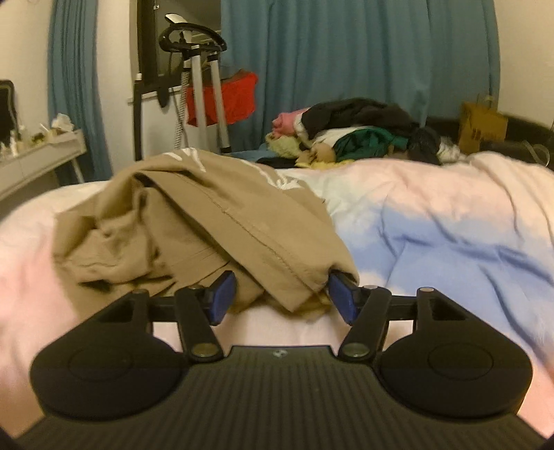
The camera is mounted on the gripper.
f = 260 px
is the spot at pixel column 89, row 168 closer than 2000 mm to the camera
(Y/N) Y.
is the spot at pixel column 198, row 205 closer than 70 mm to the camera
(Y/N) N.
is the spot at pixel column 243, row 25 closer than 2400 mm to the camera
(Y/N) Y.
